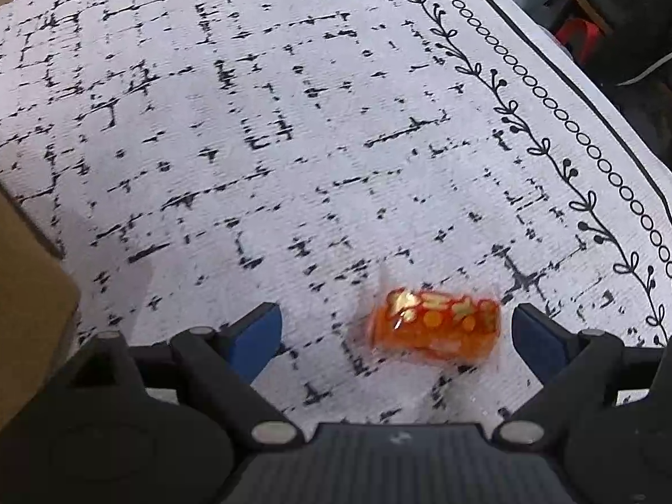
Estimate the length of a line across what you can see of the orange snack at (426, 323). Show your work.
True size: about 4.8 cm
Edges: (370, 316), (498, 334)
Size in the image = sqrt((498 - 370)^2 + (334 - 316)^2) = 129 px
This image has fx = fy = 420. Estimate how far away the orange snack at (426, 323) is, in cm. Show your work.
Distance = focal length * true size / size in the image = 420 * 4.8 / 129 = 15.6 cm
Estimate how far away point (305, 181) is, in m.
0.185
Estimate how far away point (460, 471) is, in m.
0.050
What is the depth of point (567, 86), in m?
0.259
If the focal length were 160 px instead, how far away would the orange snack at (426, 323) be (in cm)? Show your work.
Distance = focal length * true size / size in the image = 160 * 4.8 / 129 = 6.0 cm
